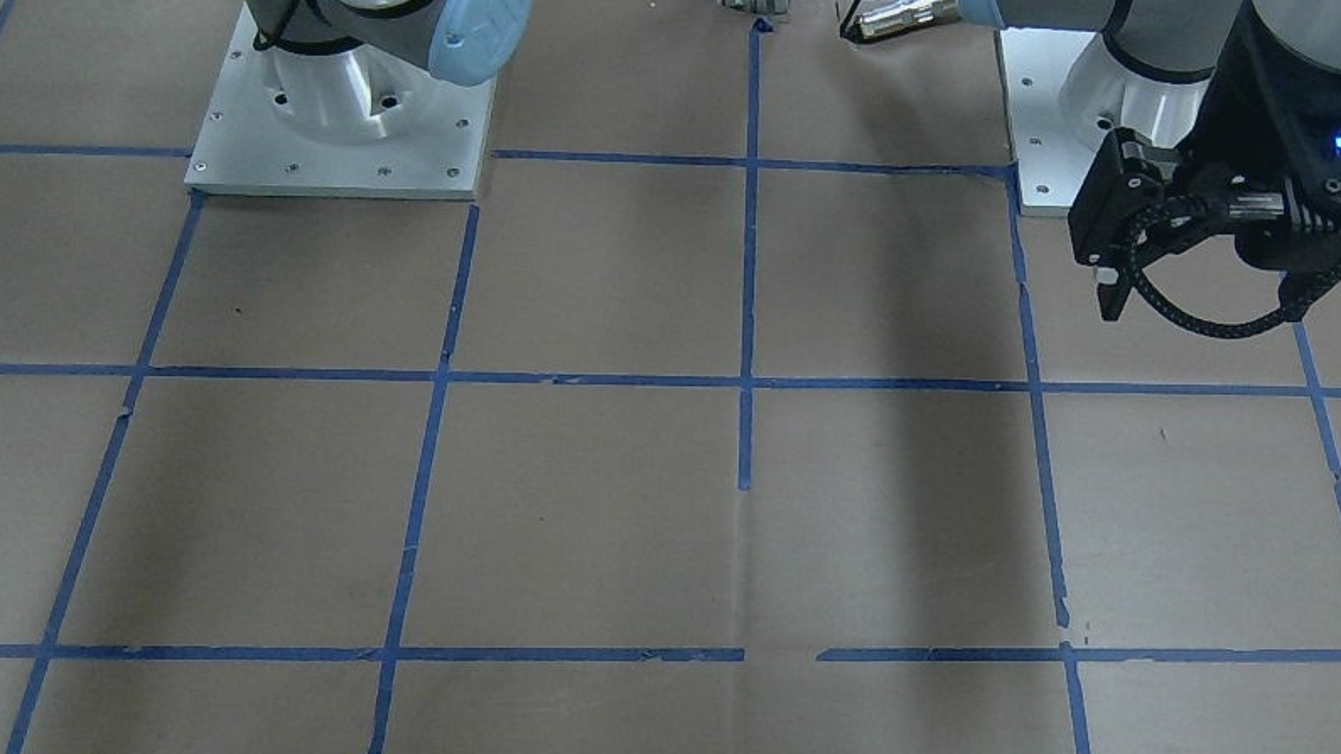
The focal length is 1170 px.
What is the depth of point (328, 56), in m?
0.999
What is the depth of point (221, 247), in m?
1.016
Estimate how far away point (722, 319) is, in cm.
99.7
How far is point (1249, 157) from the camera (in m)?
0.462
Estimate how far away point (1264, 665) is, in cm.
86.7
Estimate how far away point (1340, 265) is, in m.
0.407
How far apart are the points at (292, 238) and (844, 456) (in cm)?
52.6
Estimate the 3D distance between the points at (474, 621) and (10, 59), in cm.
75.5
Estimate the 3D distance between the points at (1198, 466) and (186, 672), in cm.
77.5
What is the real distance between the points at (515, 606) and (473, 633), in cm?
3.5
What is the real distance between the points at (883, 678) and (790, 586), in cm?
9.9
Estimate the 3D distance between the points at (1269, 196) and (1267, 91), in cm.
5.1
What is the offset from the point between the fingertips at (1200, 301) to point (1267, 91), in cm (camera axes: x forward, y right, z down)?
-14.5, -2.0, -5.5
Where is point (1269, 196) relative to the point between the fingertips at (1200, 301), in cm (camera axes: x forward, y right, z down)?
-16.9, -2.8, -1.1
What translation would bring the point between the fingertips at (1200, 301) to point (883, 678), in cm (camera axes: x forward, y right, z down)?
26.7, -14.6, 23.2
